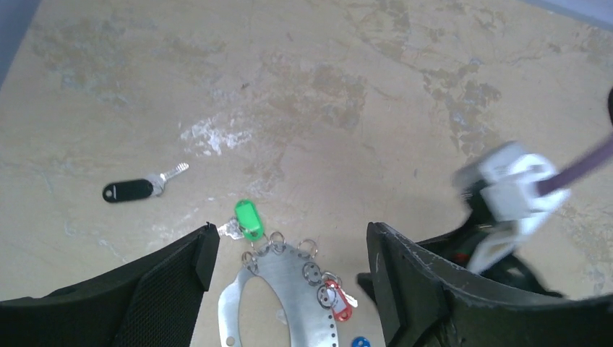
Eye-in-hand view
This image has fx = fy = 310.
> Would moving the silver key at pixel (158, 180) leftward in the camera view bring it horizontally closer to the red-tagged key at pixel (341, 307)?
No.
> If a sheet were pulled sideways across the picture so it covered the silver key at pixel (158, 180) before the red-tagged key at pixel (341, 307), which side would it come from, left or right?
Left.
